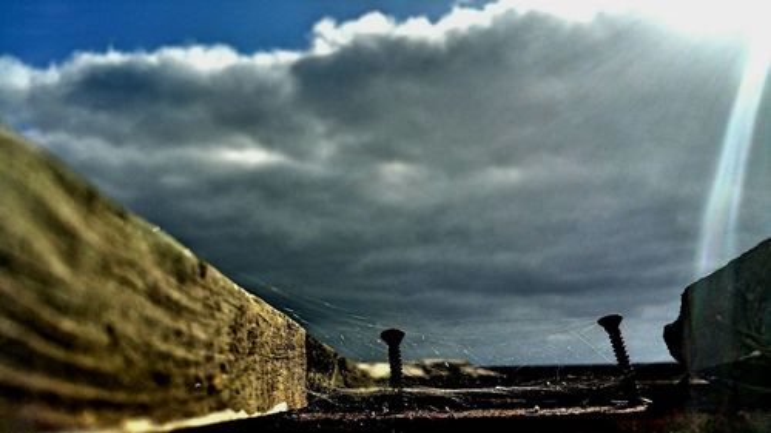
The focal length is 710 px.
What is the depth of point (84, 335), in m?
0.077
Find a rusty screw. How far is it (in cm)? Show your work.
Location: (620, 352)
Edge pixels: (608, 315), (637, 399)
Size in the image = √((637 − 608)² + (399 − 315)²) = 89 px
Actual size ≈ 3.0 cm
Depth = focal length × actual size / size in the image = 710 × 3.0 / 89 = 23.9 cm
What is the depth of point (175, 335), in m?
0.082
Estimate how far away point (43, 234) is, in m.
0.076
